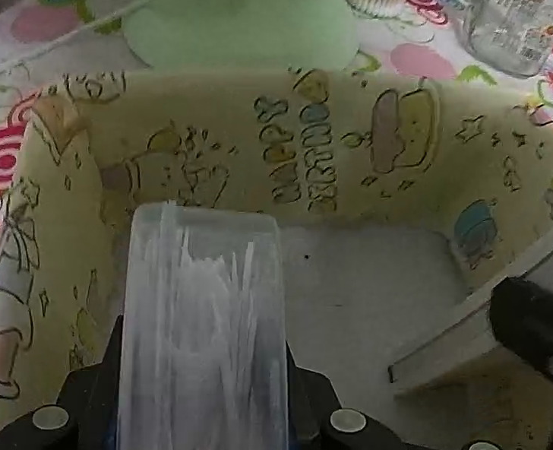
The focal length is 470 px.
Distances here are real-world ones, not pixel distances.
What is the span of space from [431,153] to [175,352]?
142 mm

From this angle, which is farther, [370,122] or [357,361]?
[357,361]

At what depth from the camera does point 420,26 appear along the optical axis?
361 mm

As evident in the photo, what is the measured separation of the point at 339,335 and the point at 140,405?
0.440ft

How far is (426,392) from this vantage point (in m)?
0.19

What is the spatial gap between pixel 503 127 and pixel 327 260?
0.10 metres

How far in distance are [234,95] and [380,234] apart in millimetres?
110

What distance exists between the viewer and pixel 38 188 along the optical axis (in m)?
0.12

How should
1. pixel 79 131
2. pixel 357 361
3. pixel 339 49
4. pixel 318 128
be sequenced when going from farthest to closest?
pixel 339 49 > pixel 357 361 > pixel 318 128 > pixel 79 131

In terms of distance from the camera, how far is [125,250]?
0.20 metres

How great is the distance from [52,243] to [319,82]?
10.0cm

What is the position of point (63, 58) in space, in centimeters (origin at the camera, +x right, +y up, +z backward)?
(-14.2, 11.5, -28.0)

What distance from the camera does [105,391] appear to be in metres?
0.08

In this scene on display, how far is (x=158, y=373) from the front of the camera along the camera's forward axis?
0.08 meters

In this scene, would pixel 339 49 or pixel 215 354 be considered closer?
pixel 215 354

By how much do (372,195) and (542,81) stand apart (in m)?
0.28

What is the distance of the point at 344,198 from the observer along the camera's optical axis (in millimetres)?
200

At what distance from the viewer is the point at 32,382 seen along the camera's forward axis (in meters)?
0.10

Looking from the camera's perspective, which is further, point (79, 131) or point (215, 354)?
point (79, 131)

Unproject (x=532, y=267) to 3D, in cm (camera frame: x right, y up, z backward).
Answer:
(7.6, -1.2, -12.2)

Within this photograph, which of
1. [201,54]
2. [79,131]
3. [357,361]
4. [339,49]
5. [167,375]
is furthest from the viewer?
[339,49]

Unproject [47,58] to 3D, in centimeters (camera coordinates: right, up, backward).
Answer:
(-15.4, 11.5, -27.8)

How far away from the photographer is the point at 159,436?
0.08 meters
